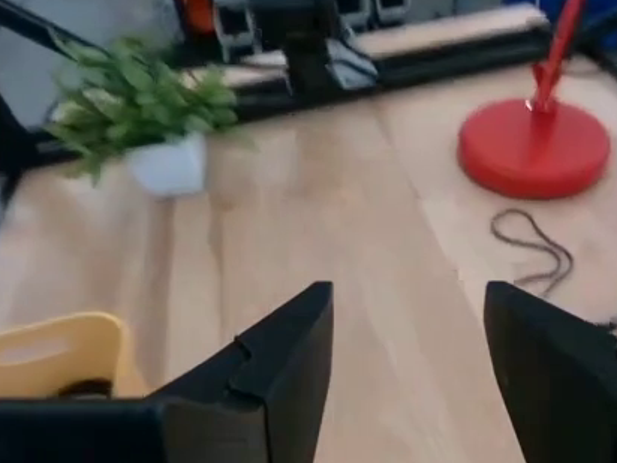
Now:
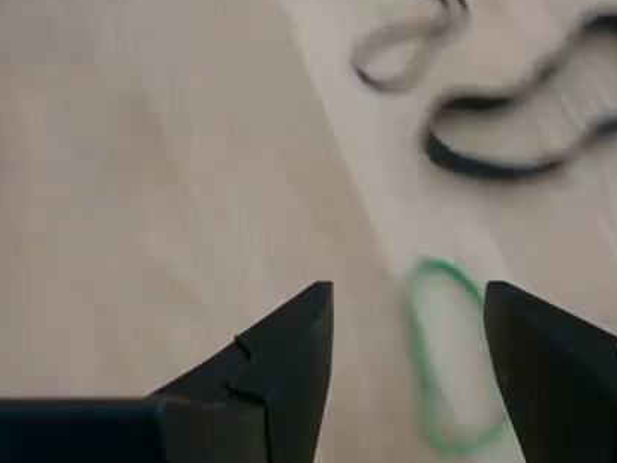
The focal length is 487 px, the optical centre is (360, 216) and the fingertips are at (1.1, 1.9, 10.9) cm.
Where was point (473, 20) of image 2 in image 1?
[577, 269]
